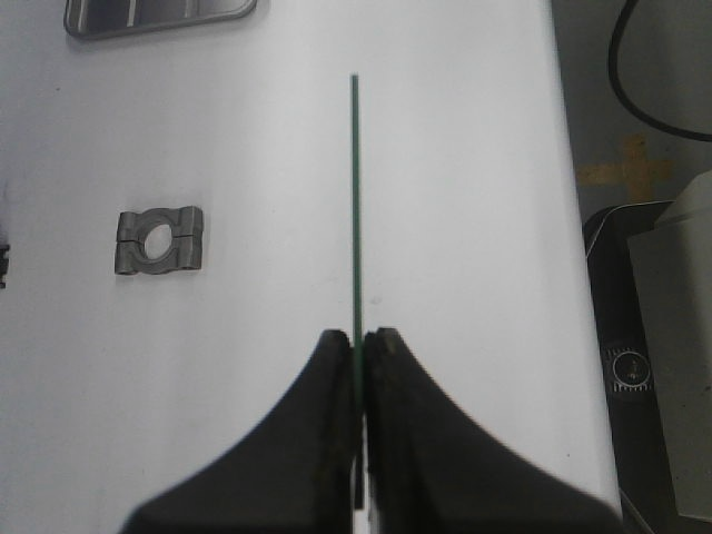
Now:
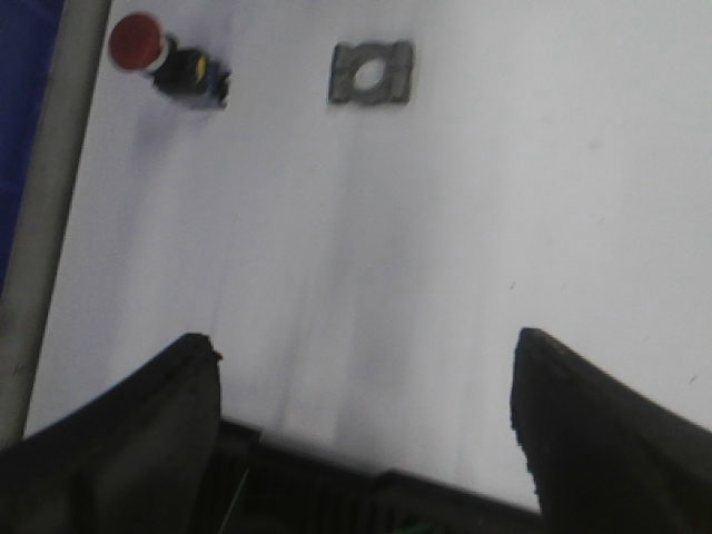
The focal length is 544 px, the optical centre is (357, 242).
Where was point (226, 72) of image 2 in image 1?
[5, 247]
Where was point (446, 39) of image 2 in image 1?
[233, 202]
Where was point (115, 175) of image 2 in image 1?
out of view
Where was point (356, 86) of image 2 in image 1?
[144, 256]
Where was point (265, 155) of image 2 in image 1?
[50, 336]
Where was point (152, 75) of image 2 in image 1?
out of view
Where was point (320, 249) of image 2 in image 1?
[118, 441]
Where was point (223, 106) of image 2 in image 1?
[2, 285]
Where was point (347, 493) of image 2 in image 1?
out of view
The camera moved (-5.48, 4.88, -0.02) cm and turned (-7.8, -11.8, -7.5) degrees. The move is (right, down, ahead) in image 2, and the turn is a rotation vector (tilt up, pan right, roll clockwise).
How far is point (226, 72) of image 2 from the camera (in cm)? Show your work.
Match in image 1: (5, 247)
Lens distortion: small
With the camera's turn undone = (5, 247) rotated by (7.8, 11.8, 7.5) degrees = (150, 141)
Disparity in x = 150 - 226 = -76 px
Pixels from centre = 150 - 357 = -207 px
Depth = (focal length · move right - pixels from centre · move ahead) / disparity = (544 · (-5.48) - (-207) · (-0.02)) / (-76) = (-2981.12 - 4.14) / (-76) = -2985.26 / (-76) = 39.3 cm
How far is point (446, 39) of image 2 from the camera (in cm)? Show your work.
Match in image 1: (233, 202)
Lens distortion: small
With the camera's turn undone = (233, 202) rotated by (7.8, 11.8, 7.5) degrees = (357, 120)
Disparity in x = 357 - 446 = -89 px
Pixels from centre = 357 - 357 = 0 px
Depth = (focal length · move right - pixels from centre · move ahead) / disparity = (544 · (-5.48) - 0 · (-0.02)) / (-89) = (-2981.12 - 0) / (-89) = -2981.12 / (-89) = 33.5 cm
